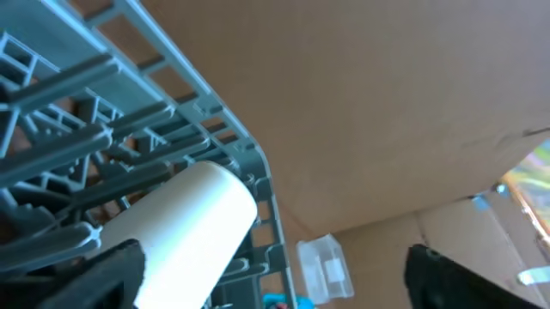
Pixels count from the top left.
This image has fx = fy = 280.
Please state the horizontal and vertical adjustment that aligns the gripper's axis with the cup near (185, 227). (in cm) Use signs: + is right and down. -4.9, 3.0
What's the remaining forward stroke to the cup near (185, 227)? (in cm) 4.9
